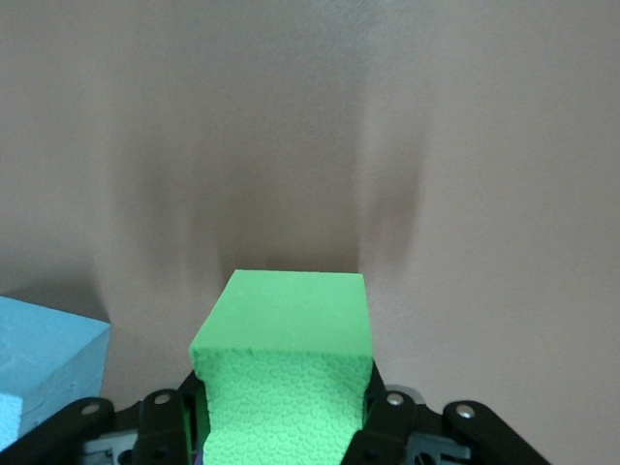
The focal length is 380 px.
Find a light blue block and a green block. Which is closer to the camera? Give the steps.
Light blue block: pixel (52, 349), depth: about 16.3 cm
Green block: pixel (281, 353), depth: about 11.7 cm
Comparison: 11.7 < 16.3
Answer: green block
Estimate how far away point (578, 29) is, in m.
0.163
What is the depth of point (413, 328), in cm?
19.3
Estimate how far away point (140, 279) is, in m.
0.187
